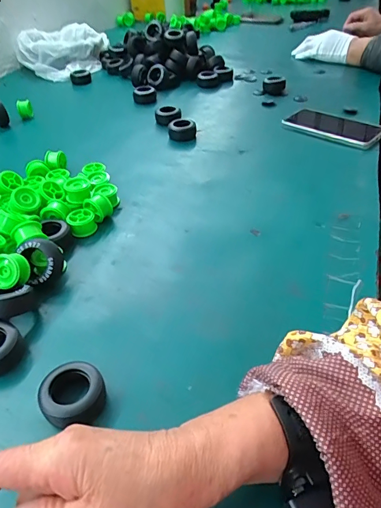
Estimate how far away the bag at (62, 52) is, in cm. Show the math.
Opposite edges: (16, 57), (109, 44)
True span ~ 26.5 cm
Span in pixels = sqrt((109 - 16)**2 + (57 - 44)**2) = 94 px
Focal length ~ 390 px
Depth = focal length * true span / span in pixels = 390 * 26.5 / 94 = 109.9 cm
